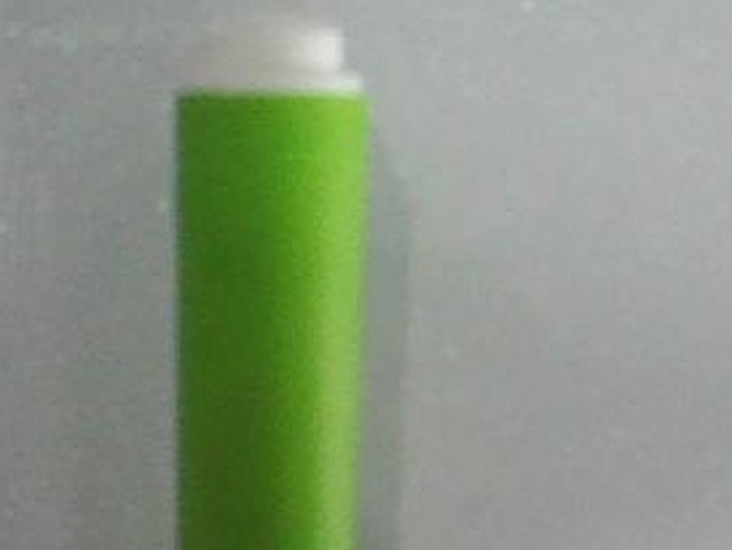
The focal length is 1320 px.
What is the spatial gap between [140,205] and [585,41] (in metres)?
0.045

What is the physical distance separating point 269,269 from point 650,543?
0.061 metres

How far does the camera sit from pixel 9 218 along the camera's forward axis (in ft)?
0.415

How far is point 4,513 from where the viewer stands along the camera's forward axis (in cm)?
13.1

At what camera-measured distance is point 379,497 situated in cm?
13.4

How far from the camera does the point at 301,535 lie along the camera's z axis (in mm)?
100

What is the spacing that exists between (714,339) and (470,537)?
0.031 meters

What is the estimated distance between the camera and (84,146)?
126 millimetres

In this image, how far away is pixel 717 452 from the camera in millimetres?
136

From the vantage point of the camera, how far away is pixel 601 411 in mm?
135

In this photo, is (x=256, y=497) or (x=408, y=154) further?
(x=408, y=154)

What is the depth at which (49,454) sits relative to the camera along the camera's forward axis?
0.427 feet

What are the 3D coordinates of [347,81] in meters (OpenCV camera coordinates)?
(-0.002, -0.018, 0.127)

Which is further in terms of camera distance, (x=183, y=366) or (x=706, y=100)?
(x=706, y=100)

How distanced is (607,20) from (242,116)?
0.048 m

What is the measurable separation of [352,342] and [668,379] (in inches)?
1.80

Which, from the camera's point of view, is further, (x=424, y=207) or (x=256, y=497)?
(x=424, y=207)

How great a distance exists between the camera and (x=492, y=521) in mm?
135

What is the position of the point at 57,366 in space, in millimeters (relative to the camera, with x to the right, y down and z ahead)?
(-31, 9, 129)

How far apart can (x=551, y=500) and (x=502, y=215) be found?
0.030m

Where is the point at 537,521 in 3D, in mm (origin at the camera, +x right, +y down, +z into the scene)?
(17, 25, 136)
